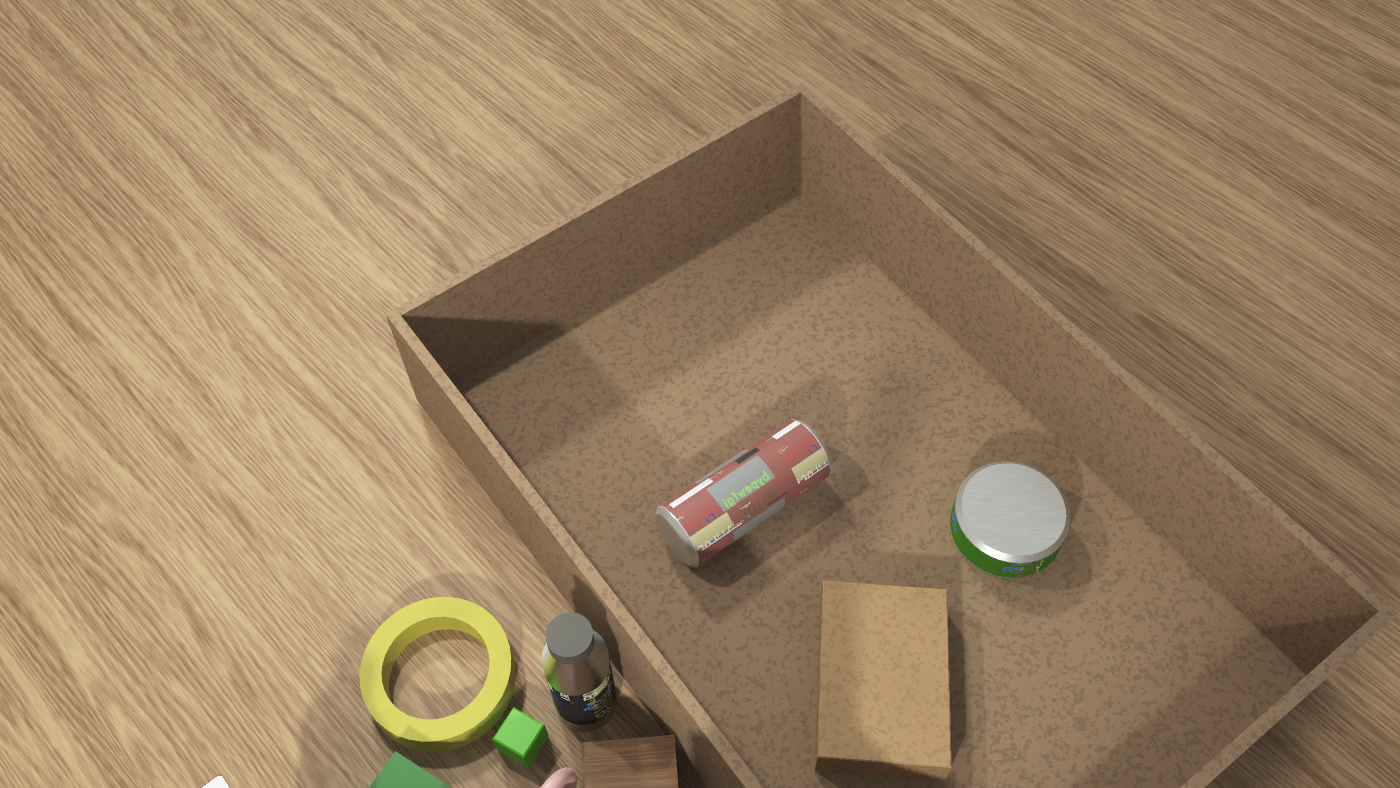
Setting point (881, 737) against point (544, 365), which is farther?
point (544, 365)

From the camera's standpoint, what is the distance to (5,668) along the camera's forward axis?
0.926 metres

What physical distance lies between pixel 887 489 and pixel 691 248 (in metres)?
0.288

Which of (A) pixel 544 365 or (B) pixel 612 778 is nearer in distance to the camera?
(B) pixel 612 778

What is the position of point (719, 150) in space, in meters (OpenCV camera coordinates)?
(0.016, -0.201, 1.051)

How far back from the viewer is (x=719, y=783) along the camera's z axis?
32.26 inches

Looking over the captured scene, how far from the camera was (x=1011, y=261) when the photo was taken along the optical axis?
3.671 ft

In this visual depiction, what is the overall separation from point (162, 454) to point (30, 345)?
0.573ft

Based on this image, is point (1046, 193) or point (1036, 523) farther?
point (1046, 193)

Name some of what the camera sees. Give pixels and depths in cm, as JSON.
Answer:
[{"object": "bottle", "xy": [578, 673], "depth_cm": 81.4}]

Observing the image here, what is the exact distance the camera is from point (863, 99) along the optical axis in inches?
48.35

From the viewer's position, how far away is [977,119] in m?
1.212

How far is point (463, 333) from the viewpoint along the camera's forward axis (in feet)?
3.309

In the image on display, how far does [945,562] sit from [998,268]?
22.6 centimetres

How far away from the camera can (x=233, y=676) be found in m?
0.921

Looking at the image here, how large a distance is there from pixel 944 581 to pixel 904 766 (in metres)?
0.155

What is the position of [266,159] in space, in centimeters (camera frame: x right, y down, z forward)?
(-40.7, -22.0, 119.4)

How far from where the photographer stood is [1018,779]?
0.872 metres
